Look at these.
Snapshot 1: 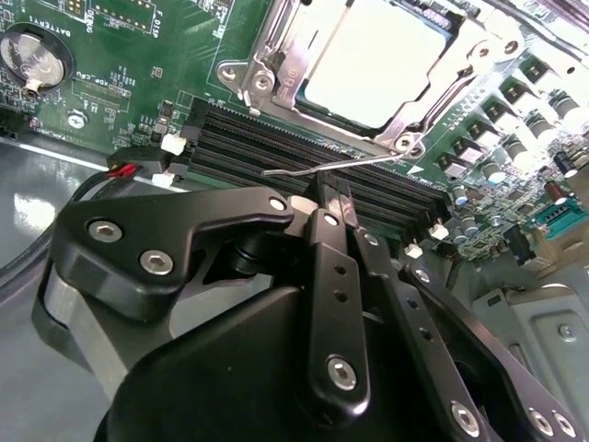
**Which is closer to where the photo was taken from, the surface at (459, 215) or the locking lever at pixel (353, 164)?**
the locking lever at pixel (353, 164)

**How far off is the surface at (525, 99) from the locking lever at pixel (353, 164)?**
approximately 7.5 centimeters

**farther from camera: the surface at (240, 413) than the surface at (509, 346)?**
no

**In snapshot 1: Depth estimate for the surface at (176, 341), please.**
approximately 6.5 centimeters

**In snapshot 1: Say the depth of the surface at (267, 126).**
approximately 16.1 centimeters

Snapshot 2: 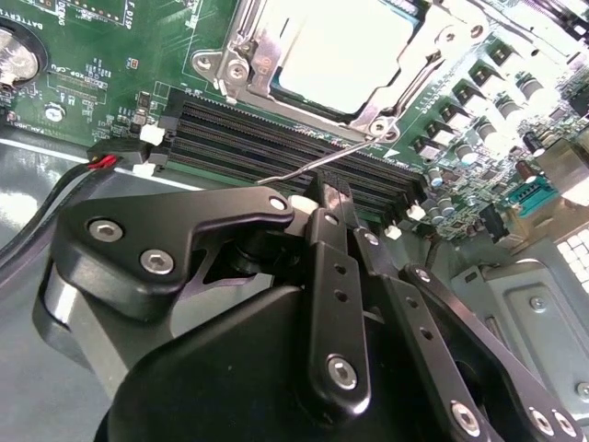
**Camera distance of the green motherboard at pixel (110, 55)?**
approximately 13.9 centimeters

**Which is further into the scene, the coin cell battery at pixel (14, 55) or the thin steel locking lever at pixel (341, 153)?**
the thin steel locking lever

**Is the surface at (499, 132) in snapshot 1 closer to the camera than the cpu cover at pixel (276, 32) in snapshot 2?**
no

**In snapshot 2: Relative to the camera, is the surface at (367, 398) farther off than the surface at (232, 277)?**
no

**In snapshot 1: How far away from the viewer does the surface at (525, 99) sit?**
approximately 14.9 centimeters

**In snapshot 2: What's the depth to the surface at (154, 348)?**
approximately 6.7 centimeters

